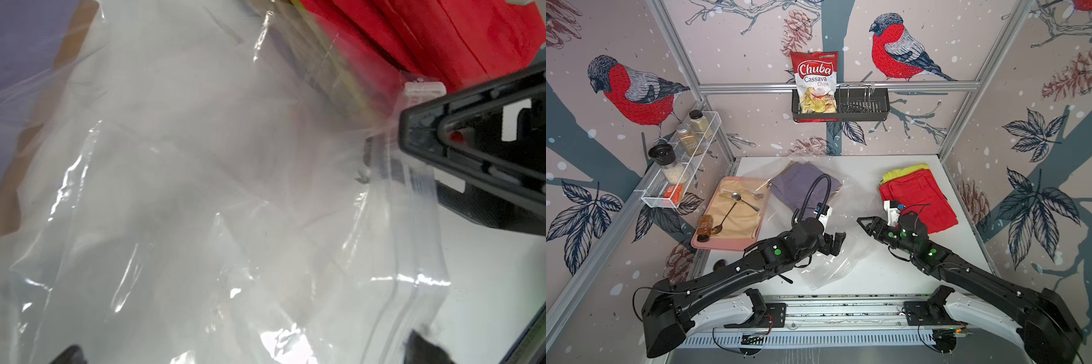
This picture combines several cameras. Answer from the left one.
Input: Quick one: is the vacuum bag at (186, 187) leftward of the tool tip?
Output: Yes.
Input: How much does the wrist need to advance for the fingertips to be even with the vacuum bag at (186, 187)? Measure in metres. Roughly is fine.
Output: 0.20 m.
